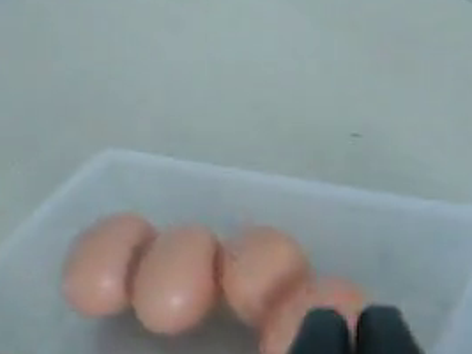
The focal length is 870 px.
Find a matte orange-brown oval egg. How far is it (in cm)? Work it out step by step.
Position in the image: (175, 292)
Opposite edges: (135, 279), (216, 279)
Size in the image = 216 − 135 = 81 px
Real size ≈ 3.8 cm
Depth = focal length × real size ÷ size in the image = 870 × 3.8 ÷ 81 = 40.8 cm
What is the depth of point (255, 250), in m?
0.41
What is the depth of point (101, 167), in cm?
46.8
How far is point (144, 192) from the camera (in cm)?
46.8
